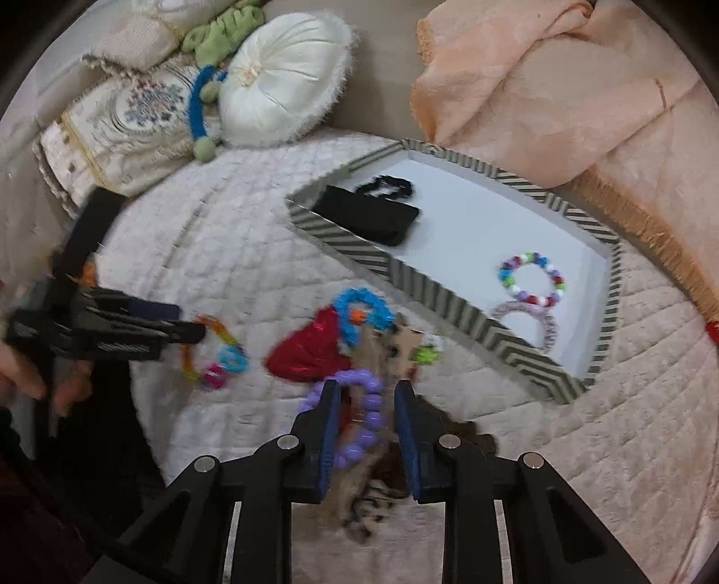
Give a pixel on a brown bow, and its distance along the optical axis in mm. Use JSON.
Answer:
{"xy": [437, 445], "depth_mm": 74}

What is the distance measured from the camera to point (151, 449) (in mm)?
161

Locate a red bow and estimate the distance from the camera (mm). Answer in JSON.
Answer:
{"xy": [310, 351], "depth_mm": 184}

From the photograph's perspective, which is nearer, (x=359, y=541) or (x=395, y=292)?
(x=359, y=541)

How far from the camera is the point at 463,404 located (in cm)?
17.3

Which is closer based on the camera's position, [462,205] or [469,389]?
[469,389]

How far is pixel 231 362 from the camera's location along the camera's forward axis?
0.188 m

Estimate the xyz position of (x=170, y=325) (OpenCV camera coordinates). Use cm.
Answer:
(-14.4, 0.5, 17.3)

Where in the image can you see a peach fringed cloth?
(561, 90)

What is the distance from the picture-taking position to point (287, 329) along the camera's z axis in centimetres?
21.8

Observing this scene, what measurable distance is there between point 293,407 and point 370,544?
0.104 m

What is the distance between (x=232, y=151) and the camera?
20.04 inches

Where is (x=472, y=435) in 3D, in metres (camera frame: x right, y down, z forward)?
(0.064, 0.068, 0.141)

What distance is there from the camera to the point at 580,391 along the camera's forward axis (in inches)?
5.42

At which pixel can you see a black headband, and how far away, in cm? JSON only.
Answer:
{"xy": [369, 215], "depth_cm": 25.2}

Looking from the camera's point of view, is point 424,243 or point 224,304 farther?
point 424,243

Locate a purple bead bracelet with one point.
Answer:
(372, 413)

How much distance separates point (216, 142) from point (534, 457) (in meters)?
0.819

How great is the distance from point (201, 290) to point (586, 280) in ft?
1.325

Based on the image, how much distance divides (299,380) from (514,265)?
8.45 inches

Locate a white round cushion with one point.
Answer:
(279, 76)

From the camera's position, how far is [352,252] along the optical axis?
243 mm

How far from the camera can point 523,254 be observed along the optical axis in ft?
0.779
